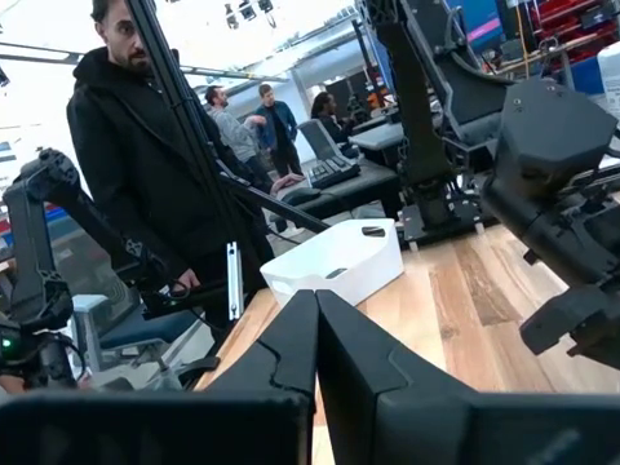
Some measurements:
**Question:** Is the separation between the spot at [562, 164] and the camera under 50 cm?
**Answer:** yes

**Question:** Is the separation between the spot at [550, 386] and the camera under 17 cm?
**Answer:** no

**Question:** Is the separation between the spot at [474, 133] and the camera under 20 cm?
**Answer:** no

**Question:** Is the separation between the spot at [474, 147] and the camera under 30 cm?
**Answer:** no

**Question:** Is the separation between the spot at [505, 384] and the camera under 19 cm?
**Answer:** no

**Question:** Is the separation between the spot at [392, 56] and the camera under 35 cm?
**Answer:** no

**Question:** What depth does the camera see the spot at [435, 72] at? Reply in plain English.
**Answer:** Close to 42.6 cm.

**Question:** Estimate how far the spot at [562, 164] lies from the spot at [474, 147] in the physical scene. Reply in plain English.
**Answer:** They're about 9.2 cm apart.

